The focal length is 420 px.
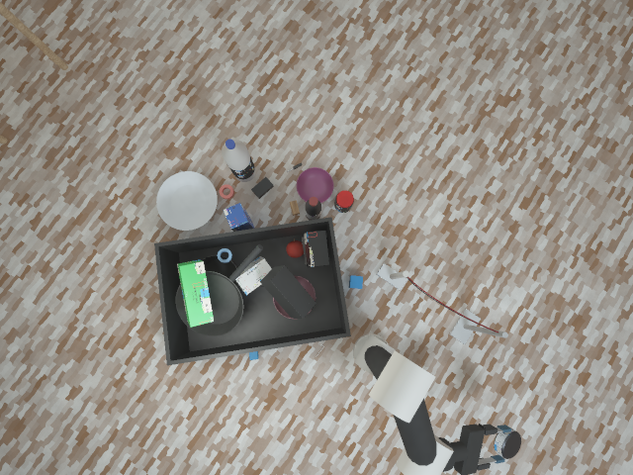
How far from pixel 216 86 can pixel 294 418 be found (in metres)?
1.33

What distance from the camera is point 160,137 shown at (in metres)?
1.67

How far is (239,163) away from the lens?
143.2 centimetres

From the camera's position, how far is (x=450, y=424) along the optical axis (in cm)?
154.4

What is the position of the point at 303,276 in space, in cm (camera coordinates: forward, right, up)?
(160.5, -5.1, -15.0)

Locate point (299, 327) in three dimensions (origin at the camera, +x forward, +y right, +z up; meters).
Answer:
(1.579, -0.065, -0.338)

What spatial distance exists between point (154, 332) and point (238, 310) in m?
0.37

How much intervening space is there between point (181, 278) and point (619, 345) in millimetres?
1627

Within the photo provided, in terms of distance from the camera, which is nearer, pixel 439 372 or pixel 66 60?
pixel 439 372

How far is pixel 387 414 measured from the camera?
5.070 feet

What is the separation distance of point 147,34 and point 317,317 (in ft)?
4.42

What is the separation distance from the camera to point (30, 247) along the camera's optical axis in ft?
5.27

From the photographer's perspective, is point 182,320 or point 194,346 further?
point 194,346

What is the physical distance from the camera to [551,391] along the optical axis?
1.56 m

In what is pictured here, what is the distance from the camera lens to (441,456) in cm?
104.5

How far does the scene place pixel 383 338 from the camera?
60.98 inches

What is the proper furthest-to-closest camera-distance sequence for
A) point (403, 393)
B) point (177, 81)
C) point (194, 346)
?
1. point (177, 81)
2. point (194, 346)
3. point (403, 393)
